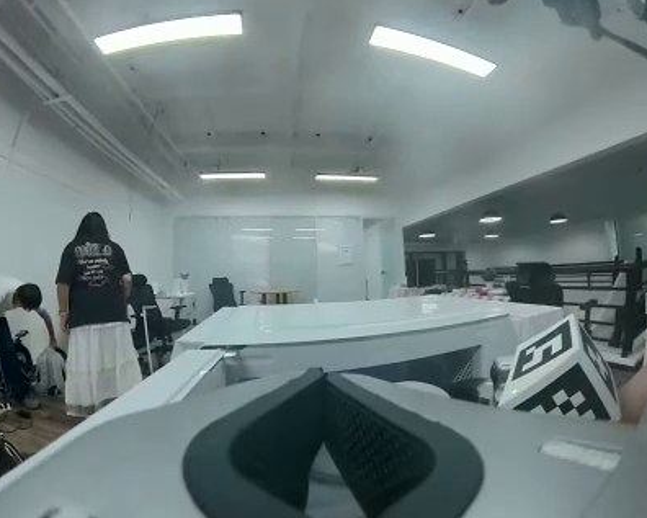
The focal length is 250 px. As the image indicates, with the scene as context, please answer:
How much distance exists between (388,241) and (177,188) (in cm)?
544.1

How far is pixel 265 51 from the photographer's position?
100.04 inches

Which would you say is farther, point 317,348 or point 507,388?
point 317,348

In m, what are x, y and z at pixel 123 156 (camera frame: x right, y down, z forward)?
(-2.946, -1.503, 2.868)

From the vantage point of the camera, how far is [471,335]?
0.883 feet

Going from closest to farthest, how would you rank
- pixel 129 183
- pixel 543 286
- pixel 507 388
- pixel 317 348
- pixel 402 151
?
pixel 507 388
pixel 317 348
pixel 543 286
pixel 129 183
pixel 402 151

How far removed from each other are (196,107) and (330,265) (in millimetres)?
4324

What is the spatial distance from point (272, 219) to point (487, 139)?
15.281ft

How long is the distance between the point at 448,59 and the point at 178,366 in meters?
2.703

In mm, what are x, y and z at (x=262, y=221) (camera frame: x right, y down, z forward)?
(-1457, -894, 5718)

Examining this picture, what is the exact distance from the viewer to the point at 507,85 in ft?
8.187

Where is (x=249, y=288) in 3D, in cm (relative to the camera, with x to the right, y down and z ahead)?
(-171.5, 68.5, 554.1)

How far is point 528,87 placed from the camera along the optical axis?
7.377 ft

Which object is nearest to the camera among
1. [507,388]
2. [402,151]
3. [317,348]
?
[507,388]

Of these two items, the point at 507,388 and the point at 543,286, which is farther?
the point at 543,286

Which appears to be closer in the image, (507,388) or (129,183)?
(507,388)

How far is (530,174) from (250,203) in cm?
545.7

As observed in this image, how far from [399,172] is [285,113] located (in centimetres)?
319.4

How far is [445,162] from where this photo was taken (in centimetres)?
426.1

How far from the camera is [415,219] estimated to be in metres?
5.601

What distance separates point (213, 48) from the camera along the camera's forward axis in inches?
92.63

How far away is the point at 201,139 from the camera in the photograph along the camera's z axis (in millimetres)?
4550

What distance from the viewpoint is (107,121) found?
271.0 cm
